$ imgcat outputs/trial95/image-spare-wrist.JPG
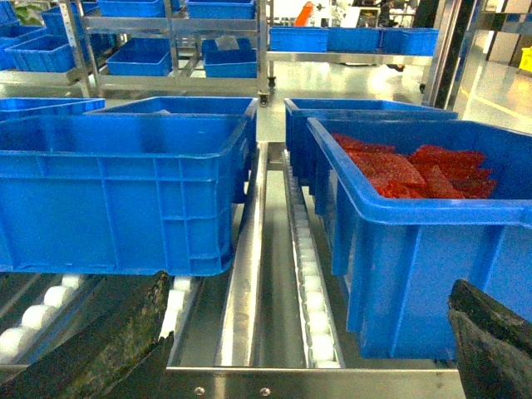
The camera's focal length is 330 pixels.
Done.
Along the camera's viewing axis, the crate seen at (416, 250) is 26.0 centimetres out.
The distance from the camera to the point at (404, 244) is 26.8 centimetres.
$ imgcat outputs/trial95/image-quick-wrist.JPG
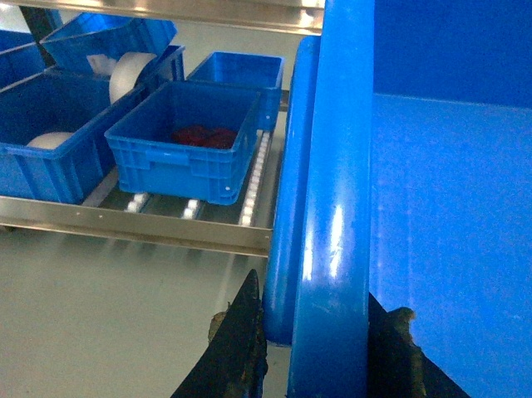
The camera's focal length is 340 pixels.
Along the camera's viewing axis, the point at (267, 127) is 118.4 centimetres out.
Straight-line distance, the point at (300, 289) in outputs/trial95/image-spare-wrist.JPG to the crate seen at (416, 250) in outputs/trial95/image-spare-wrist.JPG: 20.9 centimetres.
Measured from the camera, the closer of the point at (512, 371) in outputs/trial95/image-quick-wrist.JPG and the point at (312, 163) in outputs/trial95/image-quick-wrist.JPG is the point at (312, 163) in outputs/trial95/image-quick-wrist.JPG.
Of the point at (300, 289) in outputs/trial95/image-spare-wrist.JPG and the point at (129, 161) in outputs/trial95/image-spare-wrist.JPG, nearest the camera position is the point at (129, 161) in outputs/trial95/image-spare-wrist.JPG.
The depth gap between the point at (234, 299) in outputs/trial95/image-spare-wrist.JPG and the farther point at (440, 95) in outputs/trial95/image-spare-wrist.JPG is 51.7 centimetres.
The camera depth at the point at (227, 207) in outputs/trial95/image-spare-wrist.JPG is 42.3 centimetres.
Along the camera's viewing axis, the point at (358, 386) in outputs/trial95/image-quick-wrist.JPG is 6.6 centimetres out.
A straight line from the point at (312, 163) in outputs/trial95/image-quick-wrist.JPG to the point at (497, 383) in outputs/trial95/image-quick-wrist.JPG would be 21.4 centimetres long.
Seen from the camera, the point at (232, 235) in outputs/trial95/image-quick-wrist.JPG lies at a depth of 81.1 centimetres.
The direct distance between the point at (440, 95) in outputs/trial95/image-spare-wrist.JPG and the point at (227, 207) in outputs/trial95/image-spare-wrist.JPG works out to 79.6 centimetres.
